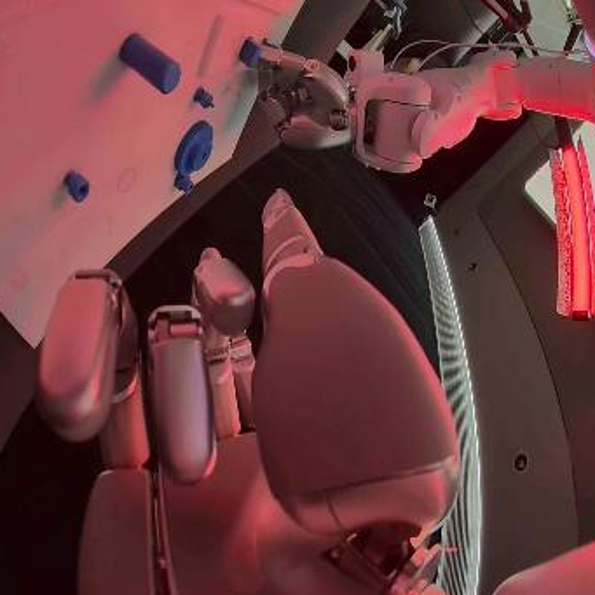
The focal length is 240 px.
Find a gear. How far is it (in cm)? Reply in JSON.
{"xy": [194, 147], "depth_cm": 24.5}
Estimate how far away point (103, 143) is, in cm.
12.9
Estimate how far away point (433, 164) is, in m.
2.30
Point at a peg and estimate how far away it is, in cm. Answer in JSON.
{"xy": [149, 60], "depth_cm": 9.1}
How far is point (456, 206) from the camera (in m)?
2.21
